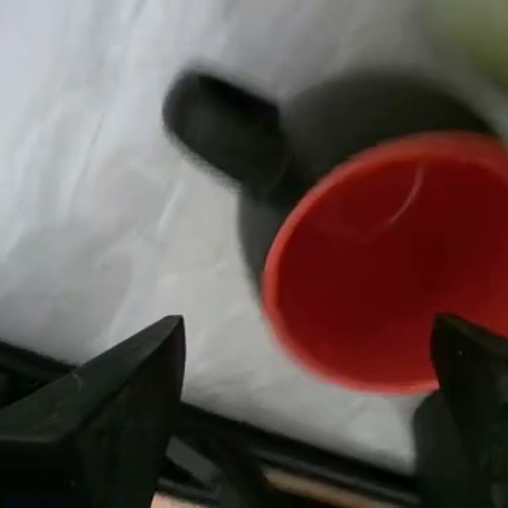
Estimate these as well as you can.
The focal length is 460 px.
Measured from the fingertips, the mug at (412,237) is 12.7 cm away.
